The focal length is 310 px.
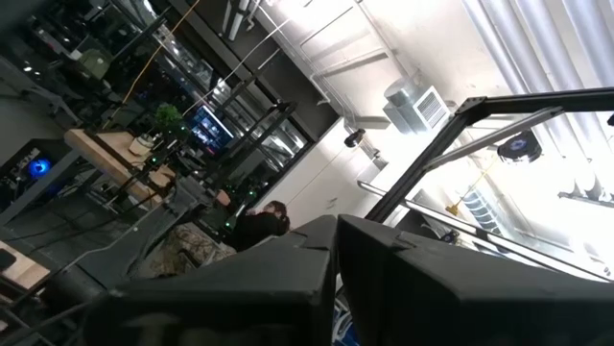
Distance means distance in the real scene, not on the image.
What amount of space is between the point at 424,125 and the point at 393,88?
0.477 m

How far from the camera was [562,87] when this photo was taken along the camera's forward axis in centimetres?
153.2

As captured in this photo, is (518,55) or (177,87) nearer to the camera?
(518,55)

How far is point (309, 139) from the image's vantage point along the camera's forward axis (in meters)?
5.284

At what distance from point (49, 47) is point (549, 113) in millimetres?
4675

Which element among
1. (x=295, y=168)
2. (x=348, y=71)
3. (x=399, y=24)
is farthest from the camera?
(x=295, y=168)

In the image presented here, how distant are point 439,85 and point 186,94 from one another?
137.28 inches

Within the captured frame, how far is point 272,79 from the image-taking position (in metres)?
5.129

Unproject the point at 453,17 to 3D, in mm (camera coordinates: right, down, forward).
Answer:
(1095, -1201, 2339)

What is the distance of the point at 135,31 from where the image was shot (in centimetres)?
425.2

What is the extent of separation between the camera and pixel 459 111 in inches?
32.96

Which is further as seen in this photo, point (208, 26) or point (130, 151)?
point (208, 26)

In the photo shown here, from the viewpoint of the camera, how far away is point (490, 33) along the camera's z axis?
5.061 ft

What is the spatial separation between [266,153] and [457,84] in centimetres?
312.2

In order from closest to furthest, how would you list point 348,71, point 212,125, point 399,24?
point 399,24, point 212,125, point 348,71

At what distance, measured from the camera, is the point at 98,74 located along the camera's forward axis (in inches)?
151.47

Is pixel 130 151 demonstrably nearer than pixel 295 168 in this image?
Yes

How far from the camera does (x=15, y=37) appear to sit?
142.40 inches

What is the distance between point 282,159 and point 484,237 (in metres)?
3.222

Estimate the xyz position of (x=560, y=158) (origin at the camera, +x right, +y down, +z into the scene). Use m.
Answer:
(1.558, -0.113, 1.904)

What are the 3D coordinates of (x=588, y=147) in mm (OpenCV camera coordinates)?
(1576, -162, 1735)

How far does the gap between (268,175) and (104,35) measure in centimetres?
296.7

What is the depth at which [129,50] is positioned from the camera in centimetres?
426.1
